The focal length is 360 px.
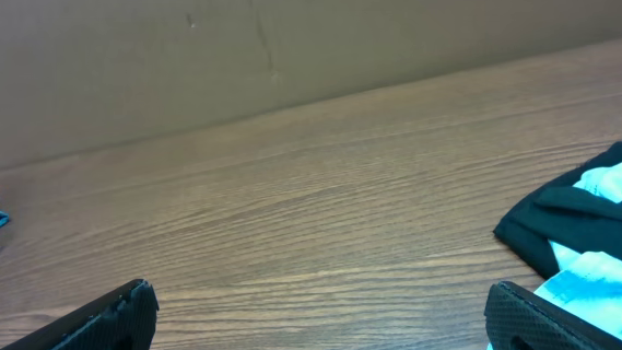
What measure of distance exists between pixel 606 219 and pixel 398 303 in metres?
0.165

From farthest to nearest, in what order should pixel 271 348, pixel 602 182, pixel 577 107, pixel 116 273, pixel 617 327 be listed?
pixel 577 107
pixel 116 273
pixel 602 182
pixel 271 348
pixel 617 327

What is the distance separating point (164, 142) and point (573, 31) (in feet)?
2.360

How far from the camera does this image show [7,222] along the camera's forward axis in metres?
0.549

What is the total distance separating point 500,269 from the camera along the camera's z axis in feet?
0.903

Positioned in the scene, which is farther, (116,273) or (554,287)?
(116,273)

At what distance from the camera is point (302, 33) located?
557 mm

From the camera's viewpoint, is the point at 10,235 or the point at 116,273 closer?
the point at 116,273

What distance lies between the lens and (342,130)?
0.521 metres

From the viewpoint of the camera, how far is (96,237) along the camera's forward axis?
45.4cm

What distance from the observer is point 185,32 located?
55.6 cm

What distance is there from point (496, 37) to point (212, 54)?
18.27 inches

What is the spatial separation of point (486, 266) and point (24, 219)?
0.629m

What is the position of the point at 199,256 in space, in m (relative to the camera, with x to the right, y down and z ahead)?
(-0.117, 0.086, 0.377)

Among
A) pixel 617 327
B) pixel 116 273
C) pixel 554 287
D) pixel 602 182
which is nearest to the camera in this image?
pixel 617 327

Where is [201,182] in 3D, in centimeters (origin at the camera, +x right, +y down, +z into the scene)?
(-15.3, 1.0, 50.1)

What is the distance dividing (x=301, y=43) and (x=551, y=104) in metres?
0.368

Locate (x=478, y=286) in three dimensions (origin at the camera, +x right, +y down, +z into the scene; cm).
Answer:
(12.9, 8.5, 26.9)

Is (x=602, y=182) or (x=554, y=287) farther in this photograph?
(x=602, y=182)

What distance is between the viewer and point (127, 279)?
0.377m

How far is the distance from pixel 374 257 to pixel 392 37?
0.391 meters

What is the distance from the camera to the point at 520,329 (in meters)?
0.079

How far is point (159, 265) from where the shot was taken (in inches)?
15.02
